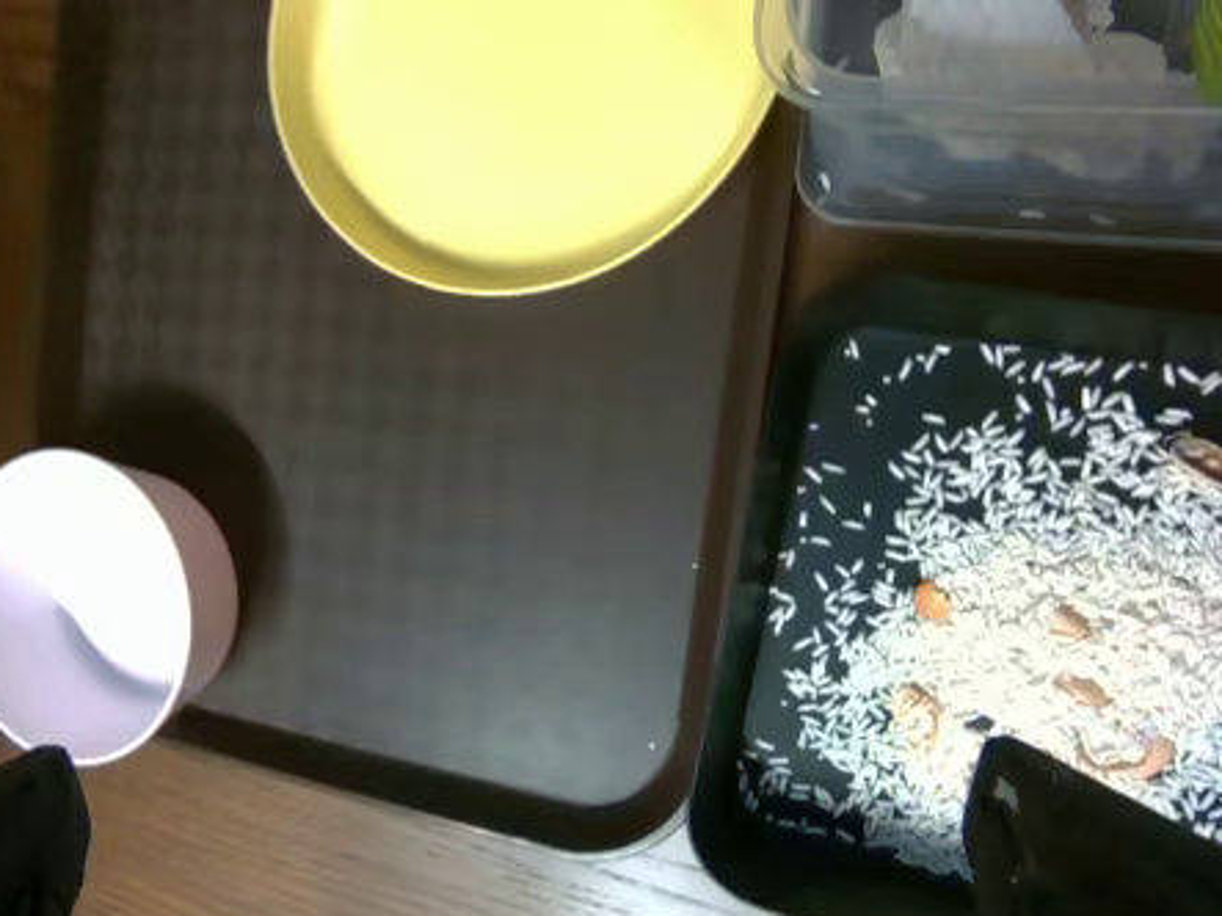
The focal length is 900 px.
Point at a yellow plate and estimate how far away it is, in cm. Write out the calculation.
Location: (511, 133)
Endpoints: (285, 147), (743, 147)
Apparent span = 743 - 285 = 458 px
True span ≈ 16.2 cm
Distance = focal length * true span / apparent span = 900 * 16.2 / 458 = 31.8 cm
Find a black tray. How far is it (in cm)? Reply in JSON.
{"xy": [842, 887], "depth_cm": 28.2}
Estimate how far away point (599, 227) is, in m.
0.30
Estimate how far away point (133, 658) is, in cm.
37.0
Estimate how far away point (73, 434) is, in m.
0.39
